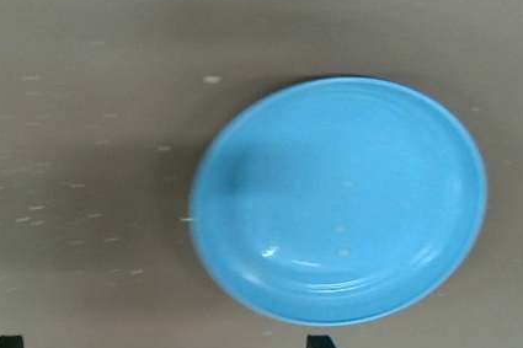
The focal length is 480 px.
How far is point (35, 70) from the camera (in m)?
0.327
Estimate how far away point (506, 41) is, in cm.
29.9
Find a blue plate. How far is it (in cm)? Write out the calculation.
Position in the image: (339, 193)
Edges: (191, 201), (485, 201)
Size in pixels = 485 − 191 = 294 px
Physical size ≈ 20.0 cm
Distance from the camera = focal length × physical size / size in pixels = 480 × 20.0 / 294 = 32.7 cm
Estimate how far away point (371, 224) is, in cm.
35.4
